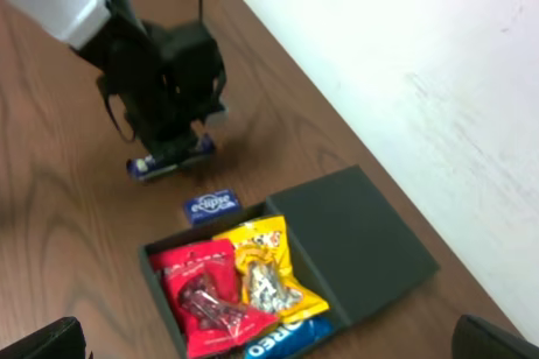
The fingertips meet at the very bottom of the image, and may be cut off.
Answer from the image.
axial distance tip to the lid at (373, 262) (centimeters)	36.2
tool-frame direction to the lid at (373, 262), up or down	down
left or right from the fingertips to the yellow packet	right
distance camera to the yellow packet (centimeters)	47.2
